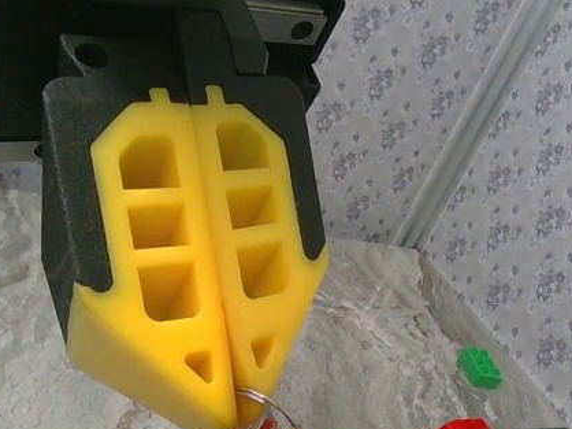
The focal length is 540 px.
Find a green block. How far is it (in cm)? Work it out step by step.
Location: (481, 372)
Edge pixels: (468, 348), (492, 388)
Span in the image = sqrt((492 - 468)^2 + (388 - 348)^2) = 47 px
True span: about 5.3 cm
Distance = focal length * true span / span in the image = 540 * 5.3 / 47 = 60.9 cm
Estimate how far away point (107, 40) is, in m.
0.107
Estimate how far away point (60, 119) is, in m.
0.093
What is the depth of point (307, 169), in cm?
11.7
